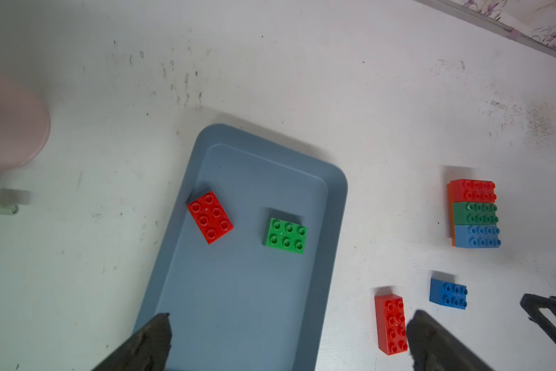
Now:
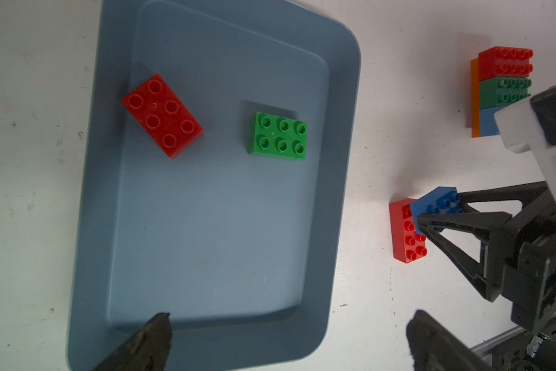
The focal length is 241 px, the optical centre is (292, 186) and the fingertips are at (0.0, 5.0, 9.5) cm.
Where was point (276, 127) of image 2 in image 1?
[284, 229]
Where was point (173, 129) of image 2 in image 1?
[215, 226]
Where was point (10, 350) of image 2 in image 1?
out of view
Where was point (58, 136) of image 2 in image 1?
[143, 223]
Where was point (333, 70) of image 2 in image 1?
[330, 189]
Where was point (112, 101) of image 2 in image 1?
[181, 205]
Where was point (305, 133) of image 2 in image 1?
[304, 235]
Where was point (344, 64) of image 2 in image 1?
[337, 187]
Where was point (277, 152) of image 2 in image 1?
[283, 247]
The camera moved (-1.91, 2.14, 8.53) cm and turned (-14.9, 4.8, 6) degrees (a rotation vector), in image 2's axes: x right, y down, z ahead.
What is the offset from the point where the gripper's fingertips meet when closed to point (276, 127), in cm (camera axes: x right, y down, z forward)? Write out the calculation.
Same point in image 1: (284, 229)
Lens distortion: small, but non-square pixels can throw off triangulation
Estimated depth ≈ 20.7 cm
Right of the camera ≈ -1.3 cm
Down from the camera ≈ -4.8 cm
Offset = (right, down, depth) - fingertips = (-1.3, -4.8, 20.7) - (0.0, 5.0, 9.5) = (-1.3, -9.8, 11.2) cm
Would closing now pinch that exact spot? no
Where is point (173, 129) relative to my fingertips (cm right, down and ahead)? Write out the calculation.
Same point in image 1: (215, 226)
Lens distortion: small, but non-square pixels can throw off triangulation
Estimated depth ≈ 17.8 cm
Right of the camera ≈ -8.8 cm
Down from the camera ≈ -4.0 cm
Offset = (right, down, depth) - fingertips = (-8.8, -4.0, 17.8) - (0.0, 5.0, 9.5) = (-8.8, -9.0, 8.3) cm
Would closing now pinch that exact spot? no
